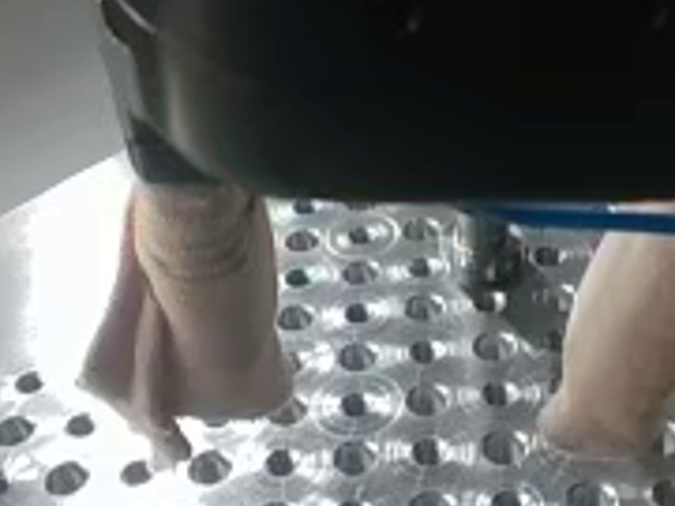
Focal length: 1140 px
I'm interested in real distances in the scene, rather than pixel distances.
Question: How far is the spot at pixel [534, 436] away from the spot at pixel [260, 466]? Answer in a sentence.
Answer: Taking depth into account, the spot at pixel [534, 436] and the spot at pixel [260, 466] are 5.2 cm apart.

Question: Figure out whether the spot at pixel [76, 35] or the spot at pixel [534, 436] is nearer the camera. Answer in a sentence.
Answer: Of the spot at pixel [534, 436] and the spot at pixel [76, 35], the one in front from the camera's view is the spot at pixel [534, 436].

Question: Distance of the spot at pixel [328, 414] from the lens? Answer in a sentence.
Answer: Measured from the camera, the spot at pixel [328, 414] is 22.5 cm away.

Question: How much depth separates the spot at pixel [5, 297] from the spot at pixel [1, 170]? Answer in a sentence.
Answer: The depth offset of the spot at pixel [1, 170] relative to the spot at pixel [5, 297] is 144.0 cm.

